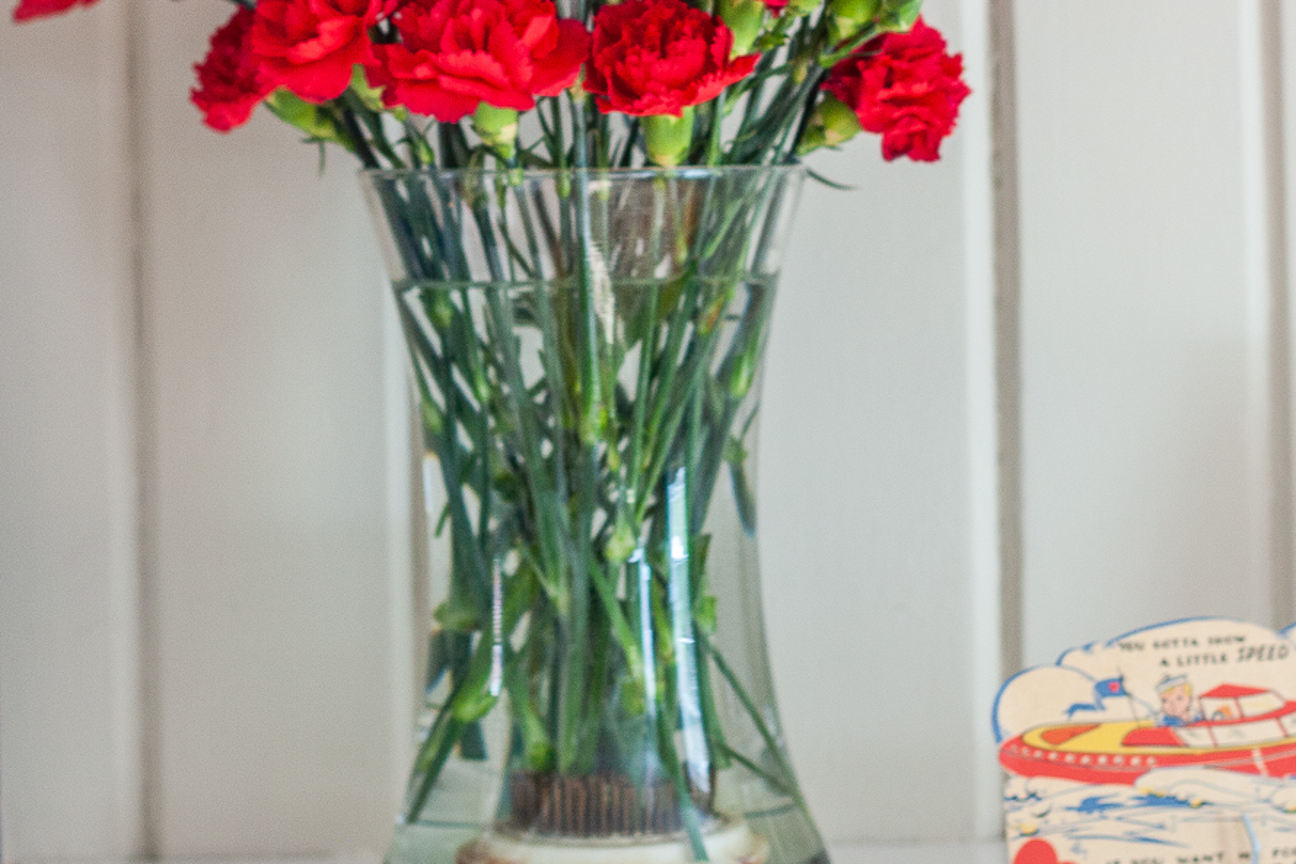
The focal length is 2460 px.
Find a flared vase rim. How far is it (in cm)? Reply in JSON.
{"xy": [573, 174], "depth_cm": 71.5}
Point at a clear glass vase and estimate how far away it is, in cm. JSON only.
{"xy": [592, 551], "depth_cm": 73.4}
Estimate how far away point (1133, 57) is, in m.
0.876
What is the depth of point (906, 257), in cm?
87.1
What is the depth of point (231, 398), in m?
0.863
